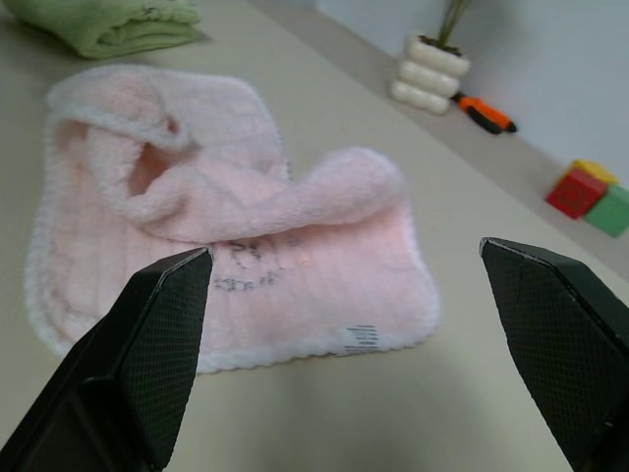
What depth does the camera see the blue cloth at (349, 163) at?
I don't see a blue cloth.
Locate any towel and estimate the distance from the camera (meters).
(225, 247), 0.227 m
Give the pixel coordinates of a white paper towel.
I can't find the white paper towel in this picture.
